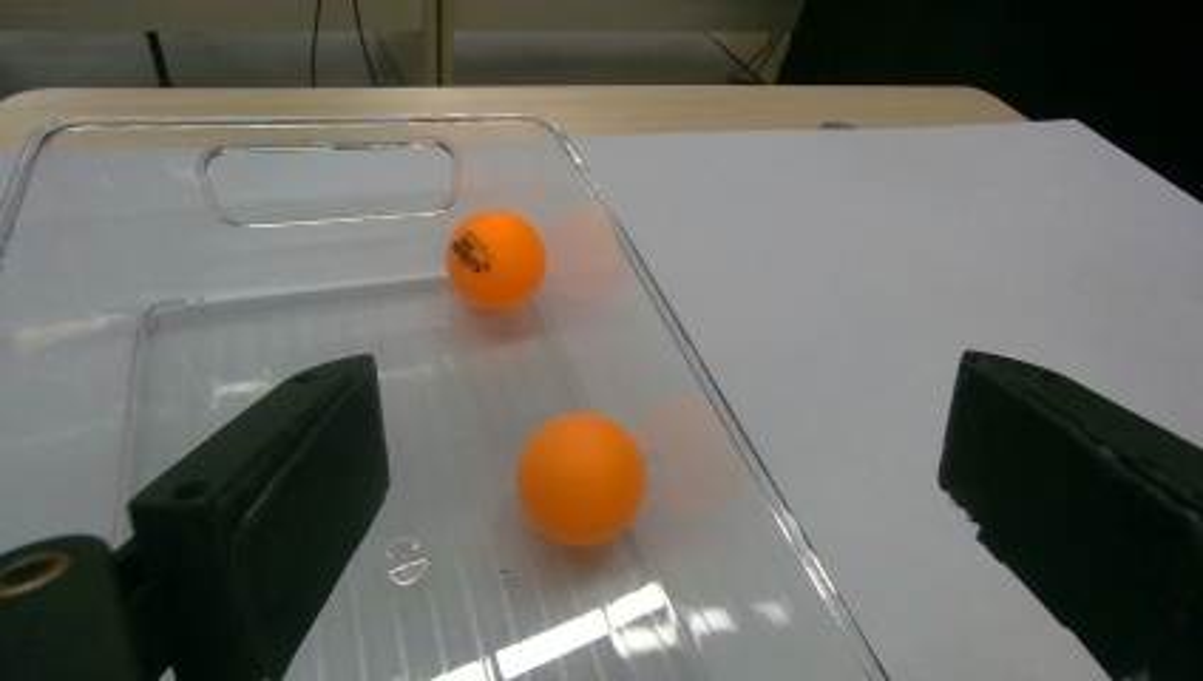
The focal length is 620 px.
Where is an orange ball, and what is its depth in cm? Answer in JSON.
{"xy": [583, 475], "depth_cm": 18.1}
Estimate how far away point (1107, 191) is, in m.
0.474
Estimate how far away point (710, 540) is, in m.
0.216
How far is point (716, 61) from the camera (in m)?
1.820
